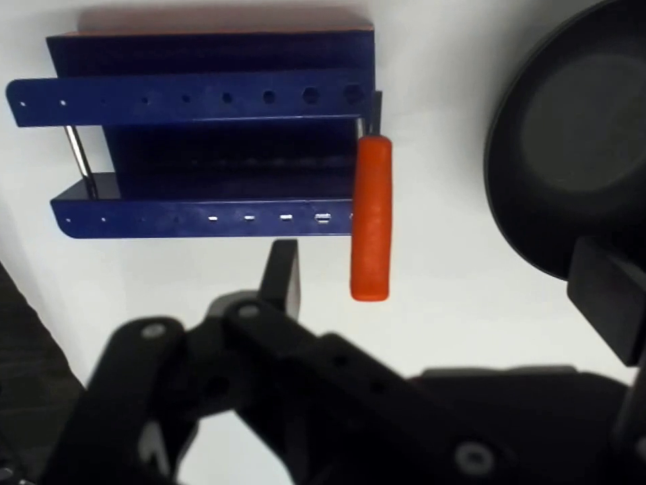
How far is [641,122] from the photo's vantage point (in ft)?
0.991

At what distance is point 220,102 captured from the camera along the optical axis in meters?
0.270

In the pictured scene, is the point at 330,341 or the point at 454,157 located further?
the point at 454,157

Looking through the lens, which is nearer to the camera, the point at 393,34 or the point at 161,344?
the point at 161,344

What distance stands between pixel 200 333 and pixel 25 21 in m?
0.312

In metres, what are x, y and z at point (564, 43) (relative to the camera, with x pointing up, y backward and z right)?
(0.118, -0.283, 0.143)

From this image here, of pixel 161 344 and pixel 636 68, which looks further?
pixel 636 68

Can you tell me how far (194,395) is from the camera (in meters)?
0.101

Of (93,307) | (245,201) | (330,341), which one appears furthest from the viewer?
(93,307)

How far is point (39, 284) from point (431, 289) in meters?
0.317

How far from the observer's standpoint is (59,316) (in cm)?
43.2

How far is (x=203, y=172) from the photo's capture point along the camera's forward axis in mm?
333

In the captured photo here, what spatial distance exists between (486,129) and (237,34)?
170 mm

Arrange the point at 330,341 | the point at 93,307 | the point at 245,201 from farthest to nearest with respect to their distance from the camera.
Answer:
the point at 93,307 > the point at 245,201 > the point at 330,341

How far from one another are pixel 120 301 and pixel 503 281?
310mm

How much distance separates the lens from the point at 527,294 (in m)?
0.391

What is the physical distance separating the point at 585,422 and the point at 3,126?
0.401m

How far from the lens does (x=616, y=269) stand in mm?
127

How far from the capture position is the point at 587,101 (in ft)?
1.000

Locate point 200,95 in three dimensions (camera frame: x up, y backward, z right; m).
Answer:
(0.078, -0.270, -0.065)

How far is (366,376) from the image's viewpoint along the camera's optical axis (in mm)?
83

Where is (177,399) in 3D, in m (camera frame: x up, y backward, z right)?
(-0.030, -0.097, -0.028)

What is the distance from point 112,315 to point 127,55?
0.716 ft
